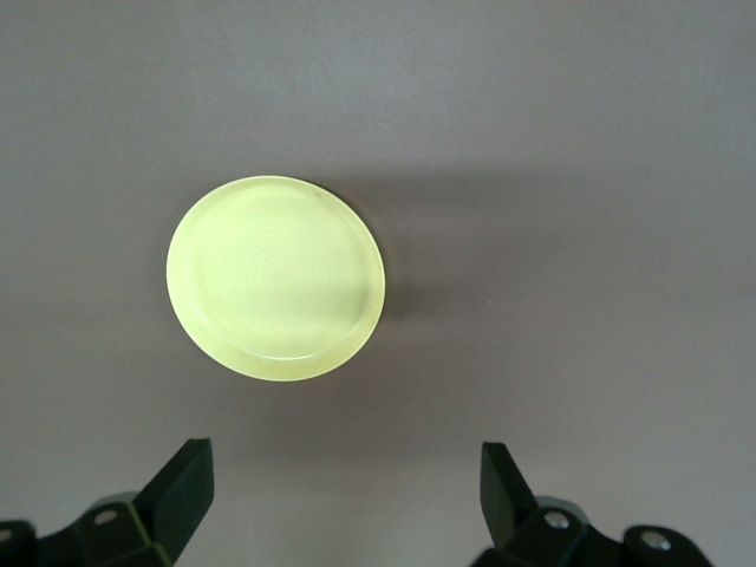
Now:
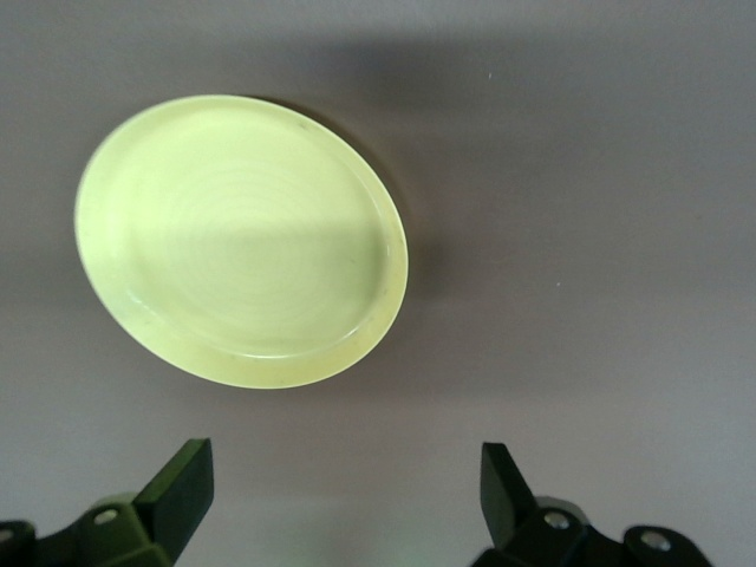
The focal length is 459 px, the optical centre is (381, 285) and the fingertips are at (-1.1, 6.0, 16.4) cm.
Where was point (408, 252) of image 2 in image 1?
[385, 279]
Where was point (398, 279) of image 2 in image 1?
[378, 296]
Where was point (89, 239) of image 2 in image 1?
[172, 267]
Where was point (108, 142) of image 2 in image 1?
[196, 203]
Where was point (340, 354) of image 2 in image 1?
[337, 355]
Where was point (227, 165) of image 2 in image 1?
[268, 220]
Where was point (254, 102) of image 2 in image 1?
[291, 180]
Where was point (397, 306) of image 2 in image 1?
[377, 316]
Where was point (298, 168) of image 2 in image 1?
[314, 221]
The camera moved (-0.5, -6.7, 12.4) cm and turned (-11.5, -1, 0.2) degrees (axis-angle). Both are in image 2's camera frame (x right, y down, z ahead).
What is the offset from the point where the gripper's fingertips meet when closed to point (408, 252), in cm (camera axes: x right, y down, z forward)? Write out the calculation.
In image 1: (385, 279)
Lens distortion: small
Corrected for the turn = (385, 279) rotated by (11.5, 1, -0.2) degrees = (393, 185)
Parallax in y = 185 − 252 = -67 px
Pixels from centre = 185 − 285 = -100 px
Depth = (focal length × move down − pixels from centre × move ahead) / parallax = (459 × (-6.7) − (-100) × 12.4) / (-67) = (-3075.3 − (-1240)) / (-67) = -1835.3 / (-67) = 27.4 cm
Right of the camera = (x − centre x) × depth / focal length = (408 − 381) × 27.4 / 459 = 1.6 cm
Down from the camera = (y − centre y) × depth / focal length = (252 − 285) × 27.4 / 459 = -2.0 cm
From the fingertips = (right, down, depth) − fingertips = (1.6, -2.0, 27.4) − (-1.1, 6.0, 16.4) = (2.7, -8.0, 11.0) cm
If I closed now, would that point be between the fingertips? no
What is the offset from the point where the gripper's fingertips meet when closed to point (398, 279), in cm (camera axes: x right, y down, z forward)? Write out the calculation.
In image 1: (378, 296)
Lens distortion: small
Corrected for the turn = (378, 296) rotated by (11.5, 1, -0.2) degrees = (386, 203)
Parallax in y = 203 − 279 = -76 px
Pixels from centre = 203 − 285 = -82 px
Depth = (focal length × move down − pixels from centre × move ahead) / parallax = (459 × (-6.7) − (-82) × 12.4) / (-76) = (-3075.3 − (-1016.8)) / (-76) = -2058.5 / (-76) = 27.1 cm
Right of the camera = (x − centre x) × depth / focal length = (398 − 381) × 27.1 / 459 = 1.0 cm
Down from the camera = (y − centre y) × depth / focal length = (279 − 285) × 27.1 / 459 = -0.4 cm
From the fingertips = (right, down, depth) − fingertips = (1.0, -0.4, 27.1) − (-1.1, 6.0, 16.4) = (2.1, -6.4, 10.7) cm
If I closed now, would that point be between the fingertips? no
